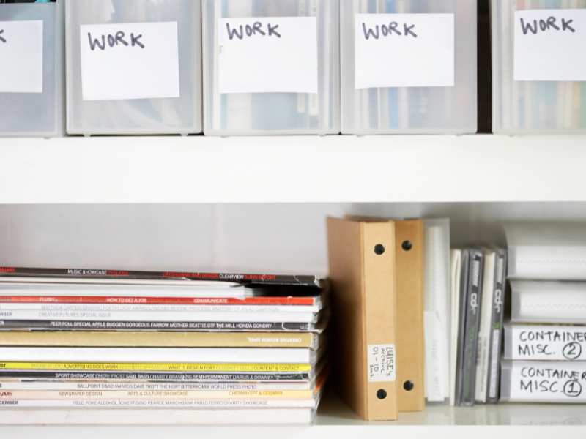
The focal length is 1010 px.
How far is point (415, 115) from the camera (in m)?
0.753
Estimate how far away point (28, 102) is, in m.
0.764
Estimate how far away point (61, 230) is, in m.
0.987
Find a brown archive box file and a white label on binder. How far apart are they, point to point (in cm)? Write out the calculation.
Brown archive box file: pixel (364, 314), depth ≈ 80.3 cm
White label on binder: pixel (267, 55), depth ≈ 74.7 cm
Offset across the image ≈ 21.2 cm
Depth offset = 80.3 - 74.7 = 5.6 cm
Distance = √(offset across the image² + depth offset²) = √(21.2² + 5.6²) = 21.9 cm
